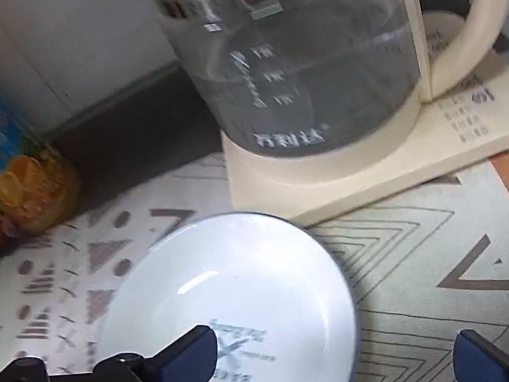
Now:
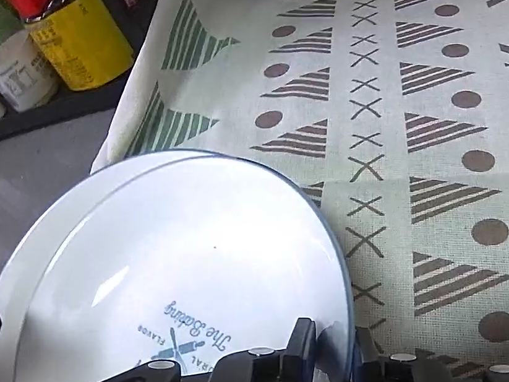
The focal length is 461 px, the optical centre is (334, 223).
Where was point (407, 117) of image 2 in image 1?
out of view
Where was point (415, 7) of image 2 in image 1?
[101, 271]
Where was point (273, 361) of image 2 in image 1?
on the gripper
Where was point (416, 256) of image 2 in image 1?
out of view
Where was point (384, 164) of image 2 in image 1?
out of view
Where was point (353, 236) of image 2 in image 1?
out of view
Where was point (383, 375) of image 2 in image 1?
on the gripper
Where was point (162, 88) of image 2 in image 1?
out of view
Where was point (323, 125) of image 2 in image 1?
out of view
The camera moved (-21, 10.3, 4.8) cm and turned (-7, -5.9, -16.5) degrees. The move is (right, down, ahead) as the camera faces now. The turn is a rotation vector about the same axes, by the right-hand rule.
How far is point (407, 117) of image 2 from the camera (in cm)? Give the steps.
In image 1: out of view, so can't triangulate
Depth: about 25.8 cm
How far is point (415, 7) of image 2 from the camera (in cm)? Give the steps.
In image 1: (101, 271)
Lens distortion: too large to triangulate
Depth: about 30.9 cm
